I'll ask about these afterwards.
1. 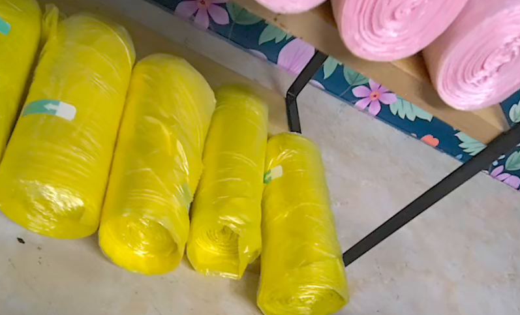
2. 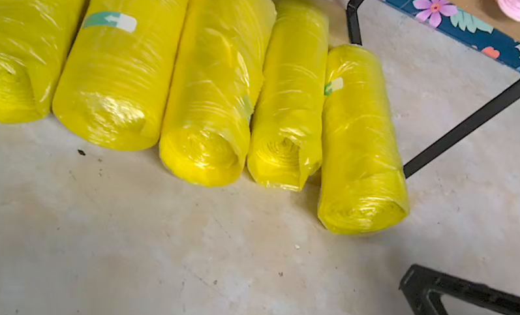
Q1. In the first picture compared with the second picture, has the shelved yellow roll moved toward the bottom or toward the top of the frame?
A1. Toward the bottom

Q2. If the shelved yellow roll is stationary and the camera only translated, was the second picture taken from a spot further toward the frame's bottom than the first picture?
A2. Yes

